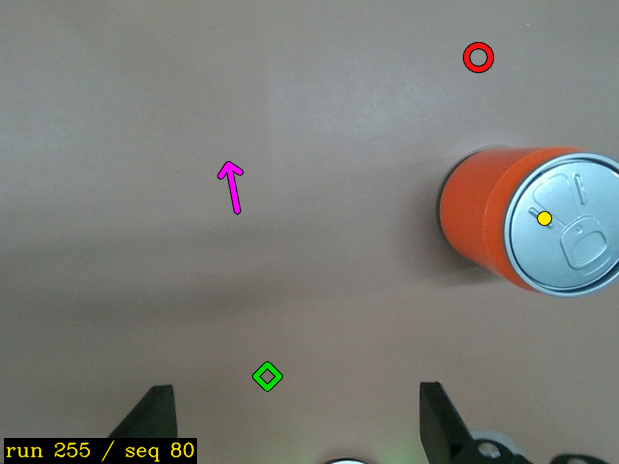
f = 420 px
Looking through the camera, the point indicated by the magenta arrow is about sixty-three centimetres away.
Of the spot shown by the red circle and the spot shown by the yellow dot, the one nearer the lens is the spot shown by the yellow dot.
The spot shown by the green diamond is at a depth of seventy centimetres.
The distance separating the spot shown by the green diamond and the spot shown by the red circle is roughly sixty-one centimetres.
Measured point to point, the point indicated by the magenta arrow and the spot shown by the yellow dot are forty-three centimetres apart.
